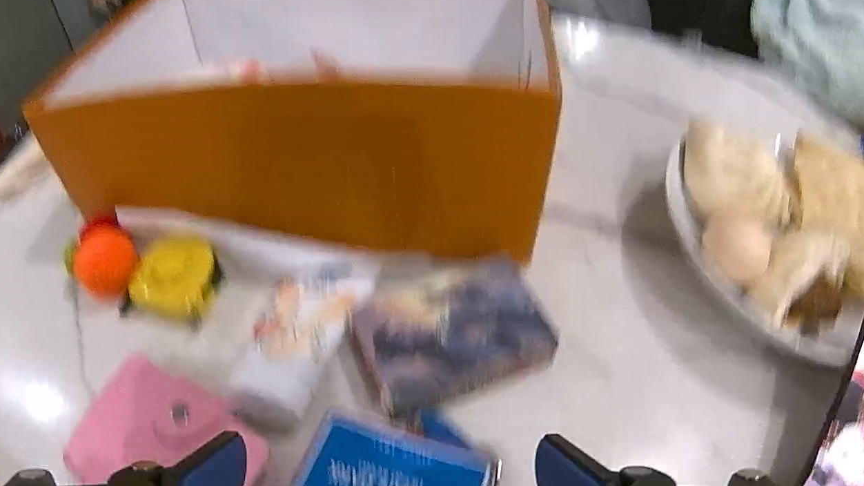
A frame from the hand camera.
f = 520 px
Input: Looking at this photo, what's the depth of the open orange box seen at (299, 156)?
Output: 240 mm
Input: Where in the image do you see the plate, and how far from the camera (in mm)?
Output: (678, 197), 267 mm
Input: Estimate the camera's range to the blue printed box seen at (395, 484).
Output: 160 mm
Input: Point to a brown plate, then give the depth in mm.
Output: not found
